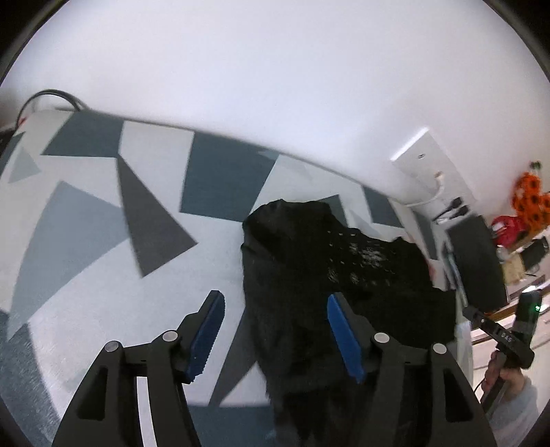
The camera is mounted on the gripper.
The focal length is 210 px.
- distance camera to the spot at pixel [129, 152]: 17 centimeters.
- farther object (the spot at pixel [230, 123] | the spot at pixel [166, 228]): The spot at pixel [230, 123].
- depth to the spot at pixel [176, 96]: 20 centimeters.
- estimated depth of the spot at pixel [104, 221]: 14 centimeters.
